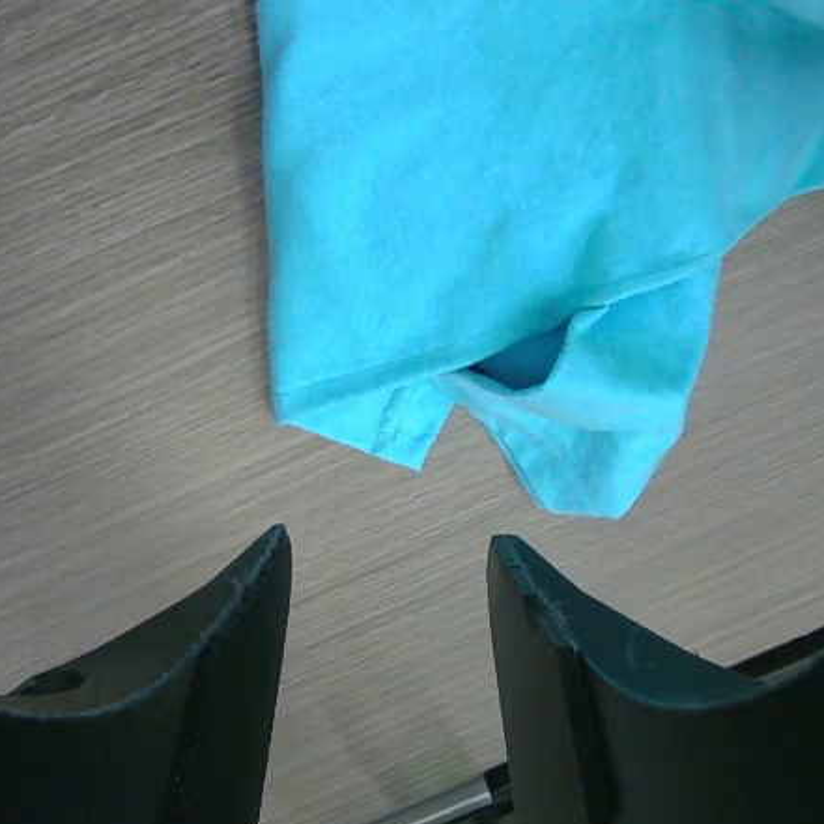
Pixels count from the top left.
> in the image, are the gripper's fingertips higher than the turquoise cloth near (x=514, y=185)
No.
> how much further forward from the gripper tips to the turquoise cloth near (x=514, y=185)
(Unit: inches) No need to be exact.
Estimated 5 inches.
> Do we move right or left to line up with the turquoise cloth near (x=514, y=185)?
Right for the turquoise cloth near (x=514, y=185).
